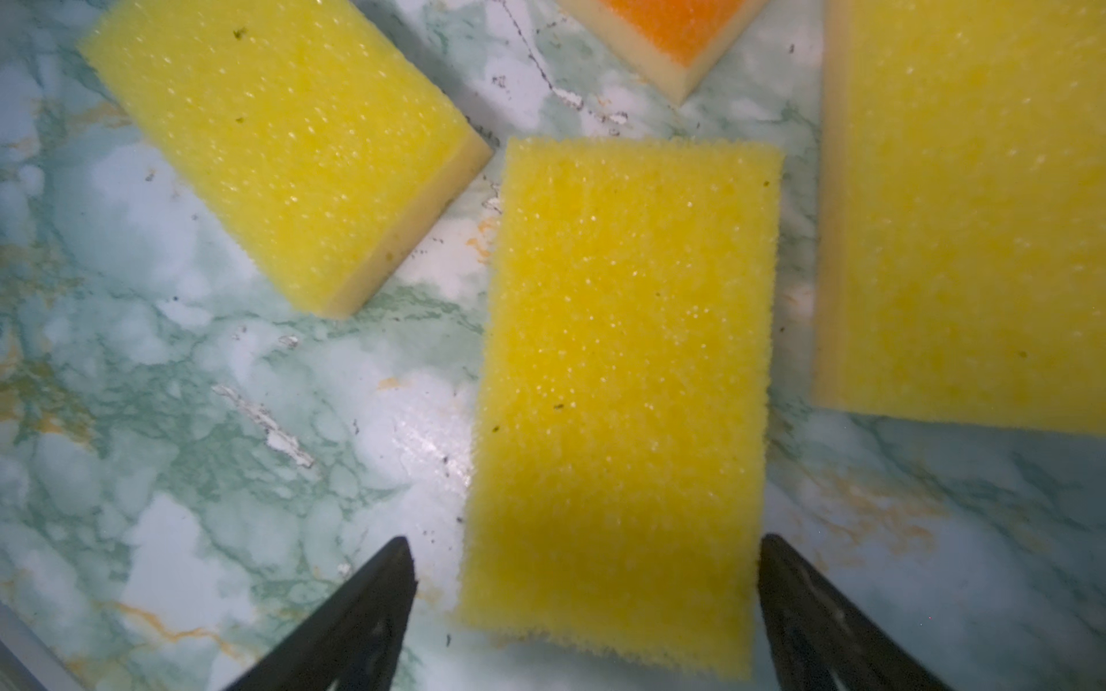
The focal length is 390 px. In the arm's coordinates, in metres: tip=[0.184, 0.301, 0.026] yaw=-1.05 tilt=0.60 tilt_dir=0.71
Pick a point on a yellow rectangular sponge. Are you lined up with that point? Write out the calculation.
Yellow rectangular sponge: at (962, 284)
Where the gripper would land, going straight down: (572, 559)
Offset right in the image ≈ 0.090 m
Offset up in the image ≈ 0.062 m
Image right, in the arm's axes = (cos(yaw), sin(yaw)) = (cos(-1.05), sin(-1.05)) = (0.498, -0.867)
Image up, in the arm's axes = (-sin(yaw), cos(yaw)) = (0.867, 0.498)
Move = offset right × image right + offset up × image up = 0.090 × (0.498, -0.867) + 0.062 × (0.867, 0.498) = (0.099, -0.047) m
Goal = tip + move = (0.184, 0.301) + (0.099, -0.047) = (0.283, 0.254) m
Distance to move = √(0.099² + (-0.047)²) = 0.110 m
Lined up (within 0.02 m)? 0.110 ≥ 0.02, so no
